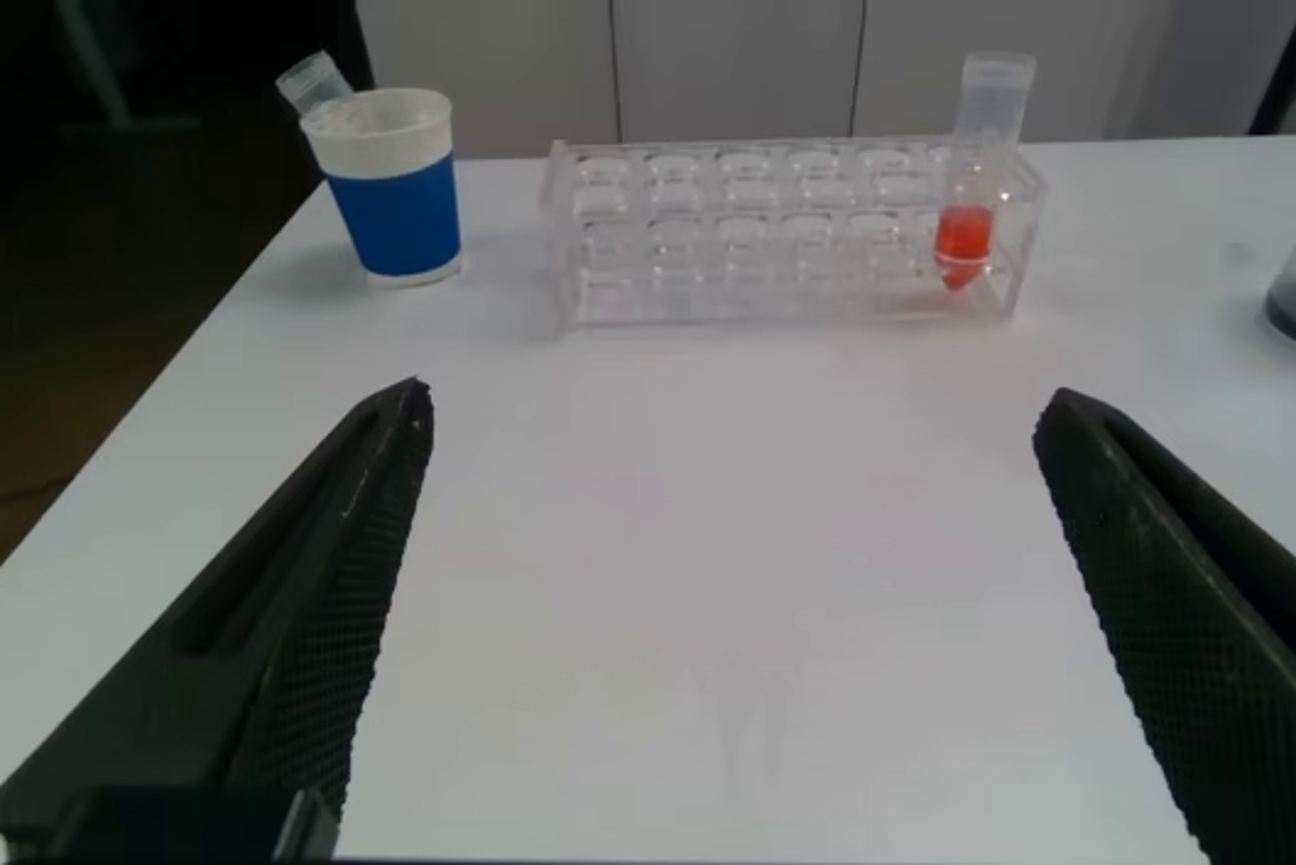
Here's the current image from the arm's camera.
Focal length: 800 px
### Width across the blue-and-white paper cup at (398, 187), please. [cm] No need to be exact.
I'd put it at 6cm.

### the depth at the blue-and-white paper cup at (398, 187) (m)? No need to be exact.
That's 0.42m.

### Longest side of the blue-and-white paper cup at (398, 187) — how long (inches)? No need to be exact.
4in, roughly.

